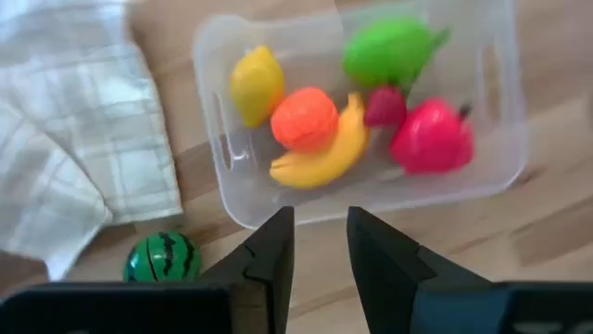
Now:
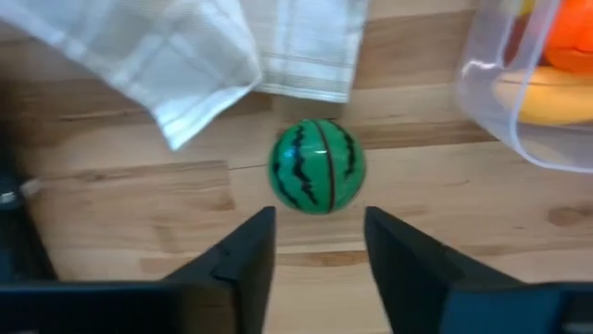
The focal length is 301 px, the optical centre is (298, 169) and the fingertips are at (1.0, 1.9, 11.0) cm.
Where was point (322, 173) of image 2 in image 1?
[149, 274]
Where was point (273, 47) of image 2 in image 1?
[116, 193]
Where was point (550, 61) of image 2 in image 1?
[289, 148]
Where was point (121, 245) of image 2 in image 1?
out of view
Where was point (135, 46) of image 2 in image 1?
[18, 222]
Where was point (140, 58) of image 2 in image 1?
[23, 228]
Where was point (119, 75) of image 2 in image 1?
[13, 243]
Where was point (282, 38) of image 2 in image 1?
[120, 185]
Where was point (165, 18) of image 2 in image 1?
[31, 199]
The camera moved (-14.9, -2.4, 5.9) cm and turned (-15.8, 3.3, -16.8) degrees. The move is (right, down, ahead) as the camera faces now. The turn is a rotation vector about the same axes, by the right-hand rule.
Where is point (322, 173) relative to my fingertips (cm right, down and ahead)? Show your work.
Same point in image 1: (149, 274)
Lens distortion: small
Without the rotation = (149, 274) rotated by (15.8, -3.3, 16.8) degrees = (121, 141)
Disparity in x = 121 − 322 = -201 px
Pixels from centre = 121 − 298 = -177 px
Depth = (focal length × move right − pixels from centre × move ahead) ÷ disparity = (301 × (-14.9) − (-177) × 5.9) ÷ (-201) = (-4484.9 − (-1044.3)) ÷ (-201) = -3440.6 ÷ (-201) = 17.1 cm
Right of the camera = (x − centre x) × depth ÷ focal length = (322 − 298) × 17.1 ÷ 301 = 1.4 cm
Down from the camera = (y − centre y) × depth ÷ focal length = (173 − 169) × 17.1 ÷ 301 = 0.2 cm
Offset = (right, down, depth) − fingertips = (1.4, 0.2, 17.1) − (1.0, 1.9, 11.0) = (0.4, -1.7, 6.1) cm
Would closing now pinch that exact spot? no
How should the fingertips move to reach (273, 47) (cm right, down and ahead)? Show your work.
Same point in image 1: (116, 193)
Lens distortion: small
Without the rotation = (116, 193) rotated by (15.8, -3.3, 16.8) degrees = (97, 48)
Disparity in x = 97 − 273 = -176 px
Pixels from centre = 97 − 298 = -201 px
Depth = (focal length × move right − pixels from centre × move ahead) ÷ disparity = (301 × (-14.9) − (-201) × 5.9) ÷ (-176) = (-4484.9 − (-1185.9)) ÷ (-176) = -3299 ÷ (-176) = 18.7 cm
Right of the camera = (x − centre x) × depth ÷ focal length = (273 − 298) × 18.7 ÷ 301 = -1.6 cm
Down from the camera = (y − centre y) × depth ÷ focal length = (47 − 169) × 18.7 ÷ 301 = -7.6 cm
Offset = (right, down, depth) − fingertips = (-1.6, -7.6, 18.7) − (1.0, 1.9, 11.0) = (-2.6, -9.5, 7.7) cm
Would closing now pinch that exact spot? no
